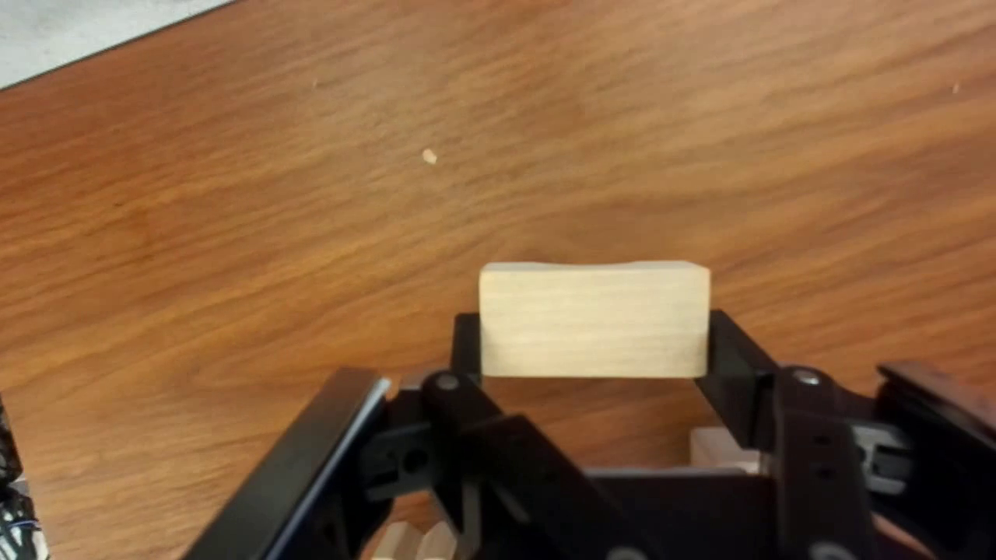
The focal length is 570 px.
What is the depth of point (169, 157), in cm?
21.2
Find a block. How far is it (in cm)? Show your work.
Position in the image: (579, 320)
Edges: (481, 319), (707, 319)
Apparent size = 707 - 481 = 226 px
Actual size ~ 6.1 cm
Distance from the camera = focal length * actual size / apparent size = 570 * 6.1 / 226 = 15.4 cm
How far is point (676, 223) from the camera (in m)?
0.194
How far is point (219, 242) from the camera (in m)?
0.213
